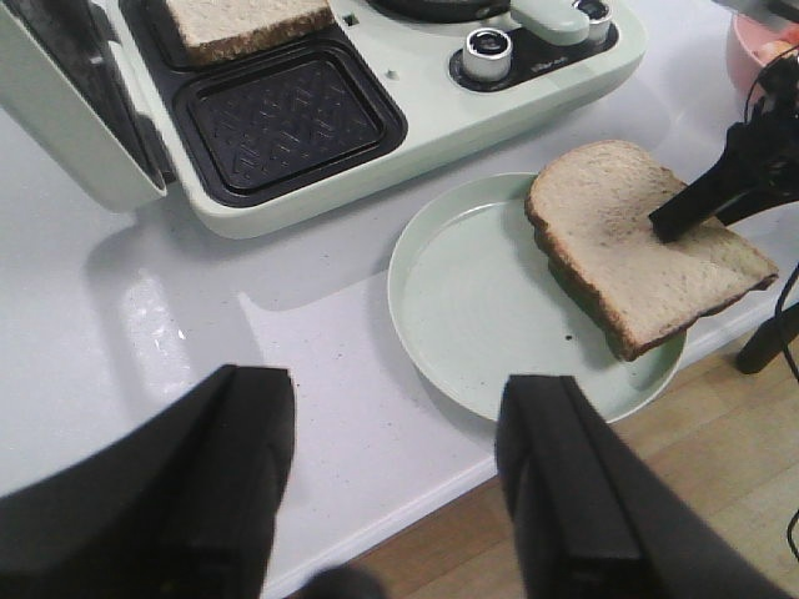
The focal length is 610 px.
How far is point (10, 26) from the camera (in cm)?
22.7
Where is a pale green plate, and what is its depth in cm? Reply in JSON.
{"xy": [481, 312], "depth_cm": 39.0}
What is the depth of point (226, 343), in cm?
38.3
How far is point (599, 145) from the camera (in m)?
0.42
